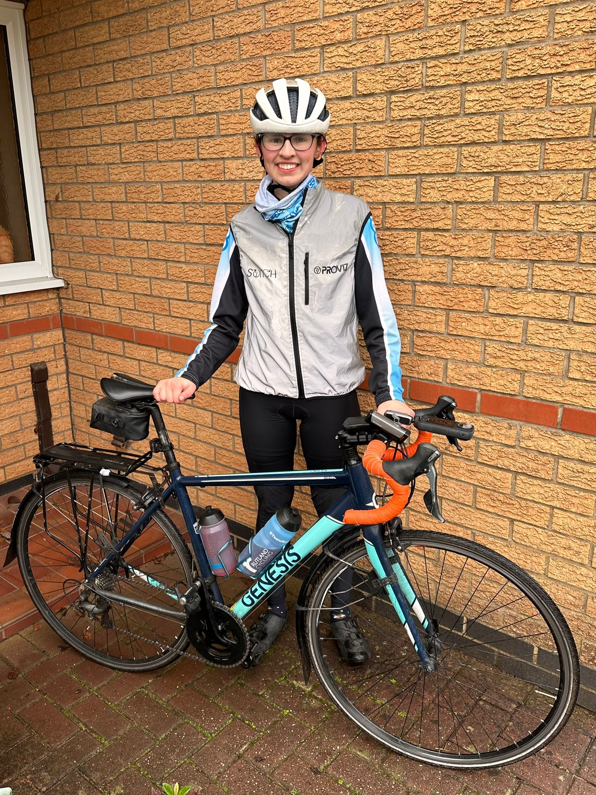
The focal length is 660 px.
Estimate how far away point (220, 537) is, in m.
2.600
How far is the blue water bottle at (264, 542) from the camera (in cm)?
249.0
